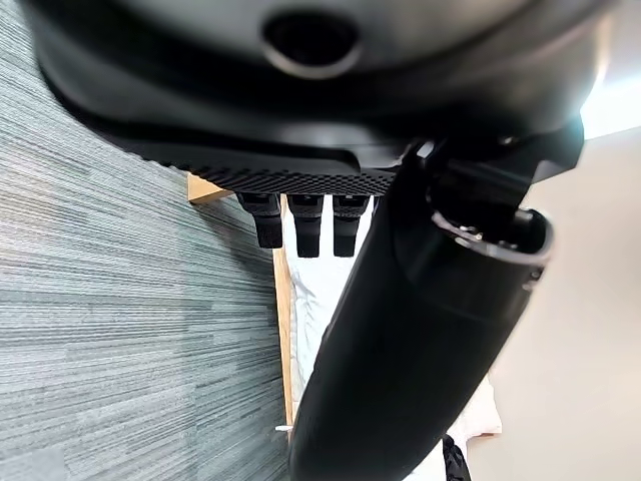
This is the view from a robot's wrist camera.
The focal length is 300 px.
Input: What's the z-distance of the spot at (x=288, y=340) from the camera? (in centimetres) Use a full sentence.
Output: The camera is separated from the spot at (x=288, y=340) by 88.0 cm.
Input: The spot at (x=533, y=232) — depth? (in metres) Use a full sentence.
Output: From where the picture was taken, the spot at (x=533, y=232) is about 0.063 m away.
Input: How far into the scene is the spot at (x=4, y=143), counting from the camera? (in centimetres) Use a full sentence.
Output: In this image, the depth of the spot at (x=4, y=143) is roughly 60.5 cm.
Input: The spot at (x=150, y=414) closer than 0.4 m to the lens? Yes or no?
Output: no
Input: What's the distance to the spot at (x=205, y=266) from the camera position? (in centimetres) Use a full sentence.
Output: In camera coordinates, the spot at (x=205, y=266) has a depth of 104.3 cm.
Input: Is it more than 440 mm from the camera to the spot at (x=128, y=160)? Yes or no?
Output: yes
